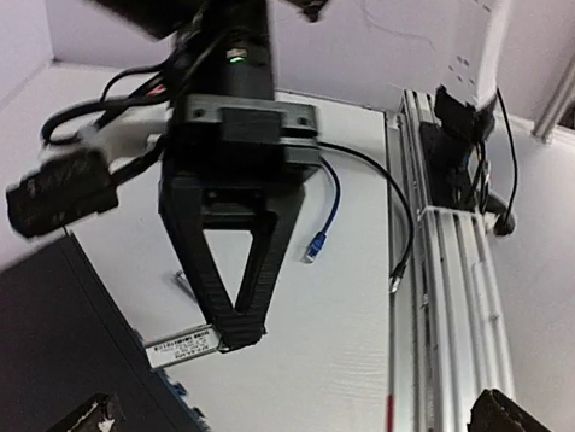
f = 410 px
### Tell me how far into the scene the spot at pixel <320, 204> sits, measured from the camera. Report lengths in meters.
0.548 m or so.

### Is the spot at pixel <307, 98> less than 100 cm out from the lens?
yes

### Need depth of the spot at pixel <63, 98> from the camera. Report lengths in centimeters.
I'd estimate 65.5 cm.

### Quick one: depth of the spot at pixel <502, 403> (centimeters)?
8.1 cm or so.

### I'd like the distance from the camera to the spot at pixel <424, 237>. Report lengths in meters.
It's about 0.524 m away.

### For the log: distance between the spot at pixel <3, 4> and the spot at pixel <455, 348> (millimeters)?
Straight line: 882 mm.

